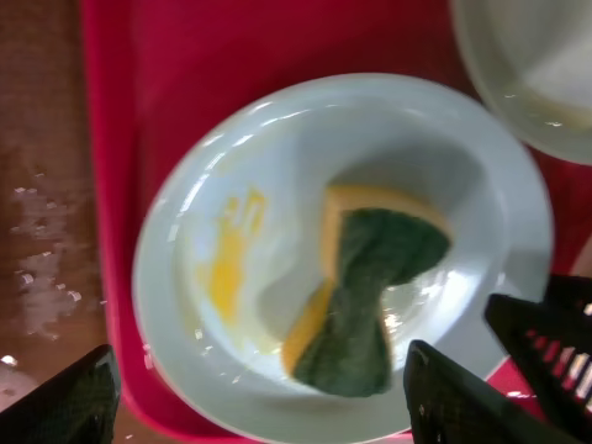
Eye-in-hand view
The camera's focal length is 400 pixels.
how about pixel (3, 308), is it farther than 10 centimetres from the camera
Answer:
yep
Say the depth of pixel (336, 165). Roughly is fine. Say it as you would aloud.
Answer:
eighteen centimetres
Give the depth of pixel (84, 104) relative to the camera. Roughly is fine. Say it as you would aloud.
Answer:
fifteen centimetres
